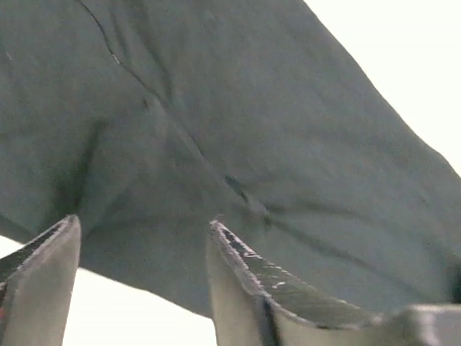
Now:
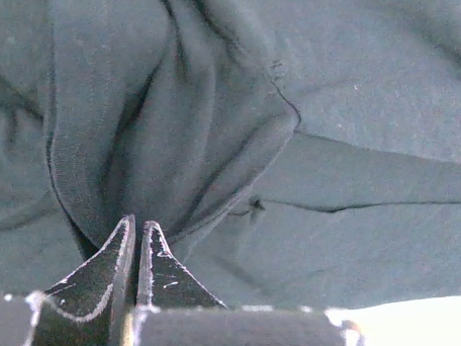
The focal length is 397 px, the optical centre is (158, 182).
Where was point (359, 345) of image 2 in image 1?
on the gripper
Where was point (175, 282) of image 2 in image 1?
on the gripper
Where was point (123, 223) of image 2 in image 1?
moved
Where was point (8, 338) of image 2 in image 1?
on the gripper
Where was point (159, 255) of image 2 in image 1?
on the gripper
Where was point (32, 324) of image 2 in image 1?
on the gripper
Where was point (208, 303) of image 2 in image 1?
on the gripper
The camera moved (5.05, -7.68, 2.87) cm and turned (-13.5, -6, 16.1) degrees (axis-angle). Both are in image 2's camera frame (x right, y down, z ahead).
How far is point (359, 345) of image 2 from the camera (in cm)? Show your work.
Same point in image 1: it moves with the camera, so can't triangulate
Depth ≈ 3.2 cm
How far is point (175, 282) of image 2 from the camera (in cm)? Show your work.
Same point in image 1: it moves with the camera, so can't triangulate
Depth ≈ 8.8 cm
